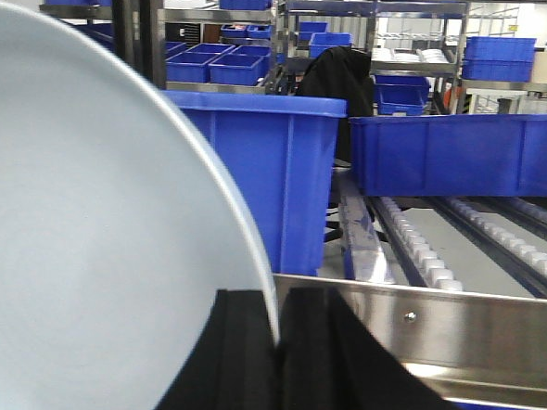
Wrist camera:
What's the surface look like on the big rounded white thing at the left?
It looks smooth and plain, with no visible print on it.
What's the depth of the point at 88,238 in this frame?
15.1 centimeters.
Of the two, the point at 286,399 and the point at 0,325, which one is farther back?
The point at 0,325.
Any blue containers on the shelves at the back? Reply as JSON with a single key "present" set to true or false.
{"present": true}
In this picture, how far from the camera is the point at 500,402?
38.3 centimeters.
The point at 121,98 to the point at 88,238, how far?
4.9 centimeters.
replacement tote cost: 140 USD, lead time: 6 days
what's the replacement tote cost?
The replacement tote costs 140 USD.
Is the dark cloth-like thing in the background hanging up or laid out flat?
It's hanging up, draped down between the shelves.
